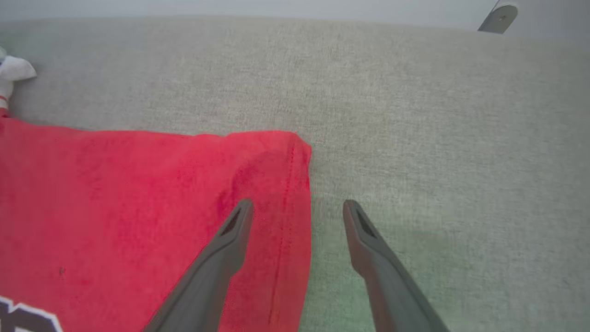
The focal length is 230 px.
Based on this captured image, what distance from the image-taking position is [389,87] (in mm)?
182

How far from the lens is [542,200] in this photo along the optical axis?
145mm

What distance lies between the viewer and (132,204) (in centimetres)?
14.6

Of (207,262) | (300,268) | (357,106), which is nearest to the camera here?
(207,262)

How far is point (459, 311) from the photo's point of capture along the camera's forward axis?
0.412 ft

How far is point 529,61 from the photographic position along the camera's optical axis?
0.631ft

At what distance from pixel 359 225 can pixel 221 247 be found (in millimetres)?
54

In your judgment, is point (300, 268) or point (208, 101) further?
point (208, 101)

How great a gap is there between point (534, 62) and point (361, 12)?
244 mm

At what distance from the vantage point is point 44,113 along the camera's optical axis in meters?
0.191

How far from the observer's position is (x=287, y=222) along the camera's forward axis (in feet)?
0.440

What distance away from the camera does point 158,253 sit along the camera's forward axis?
136 millimetres

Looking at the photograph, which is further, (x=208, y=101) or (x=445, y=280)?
(x=208, y=101)

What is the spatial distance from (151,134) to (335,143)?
5.24 inches

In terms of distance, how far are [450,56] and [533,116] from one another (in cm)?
8.0

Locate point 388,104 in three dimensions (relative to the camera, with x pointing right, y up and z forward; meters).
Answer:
(0.073, 0.047, 0.176)

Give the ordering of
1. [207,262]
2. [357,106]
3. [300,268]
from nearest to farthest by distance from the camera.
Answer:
[207,262], [300,268], [357,106]

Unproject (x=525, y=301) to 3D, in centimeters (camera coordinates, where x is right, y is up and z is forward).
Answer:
(13.6, -8.0, 12.6)

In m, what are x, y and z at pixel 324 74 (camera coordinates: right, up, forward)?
(0.025, 0.075, 0.189)

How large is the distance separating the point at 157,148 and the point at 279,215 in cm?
9.9

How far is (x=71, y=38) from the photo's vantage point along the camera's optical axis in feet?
0.780

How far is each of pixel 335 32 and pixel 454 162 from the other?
6.04 inches

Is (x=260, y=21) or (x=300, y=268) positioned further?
(x=260, y=21)
